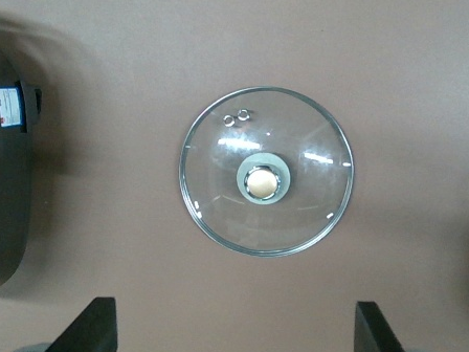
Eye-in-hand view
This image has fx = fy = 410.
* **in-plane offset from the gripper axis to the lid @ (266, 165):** 1.5 centimeters to the right; 3.7 centimeters up
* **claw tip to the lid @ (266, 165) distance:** 36.0 centimeters
